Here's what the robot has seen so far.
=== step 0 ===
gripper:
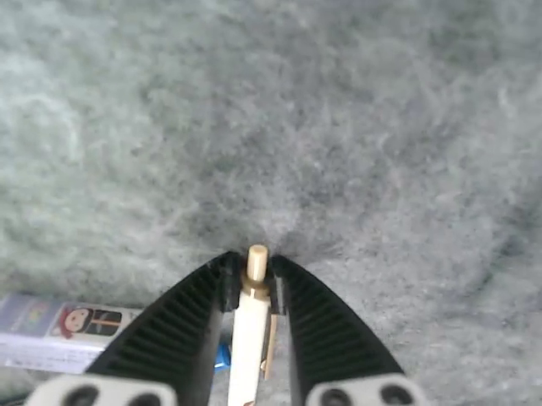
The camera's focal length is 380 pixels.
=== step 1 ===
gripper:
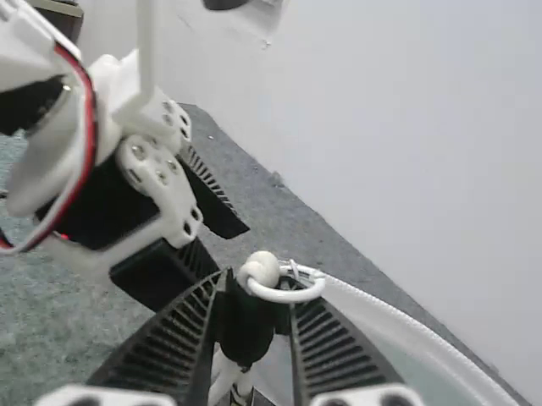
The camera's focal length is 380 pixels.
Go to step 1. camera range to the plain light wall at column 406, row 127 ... 481 millimetres
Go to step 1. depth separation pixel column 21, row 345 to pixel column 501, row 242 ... 169 millimetres
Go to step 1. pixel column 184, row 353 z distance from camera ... 93 millimetres
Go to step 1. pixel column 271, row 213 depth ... 524 millimetres
